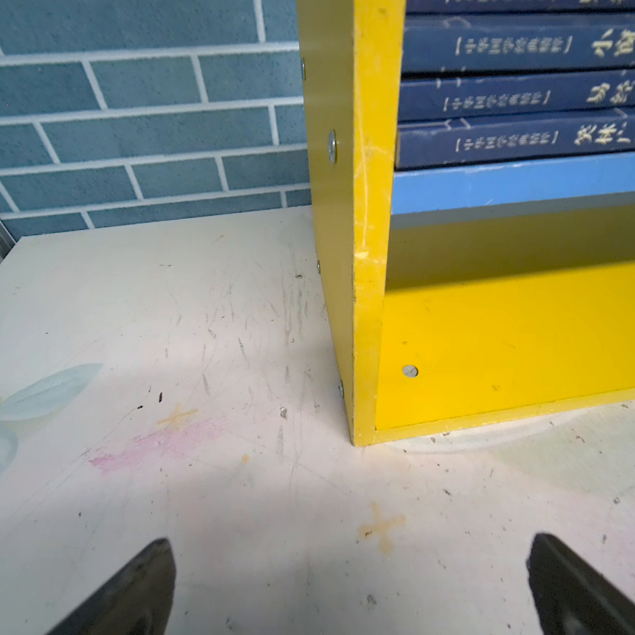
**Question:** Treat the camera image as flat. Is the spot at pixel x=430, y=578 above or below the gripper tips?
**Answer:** below

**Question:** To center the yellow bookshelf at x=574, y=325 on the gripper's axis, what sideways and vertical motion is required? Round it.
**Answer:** right 16 centimeters and down 2 centimeters

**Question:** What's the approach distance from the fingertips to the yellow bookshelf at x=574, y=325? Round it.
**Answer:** 17 centimeters

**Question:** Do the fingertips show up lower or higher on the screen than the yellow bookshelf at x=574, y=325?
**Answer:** lower

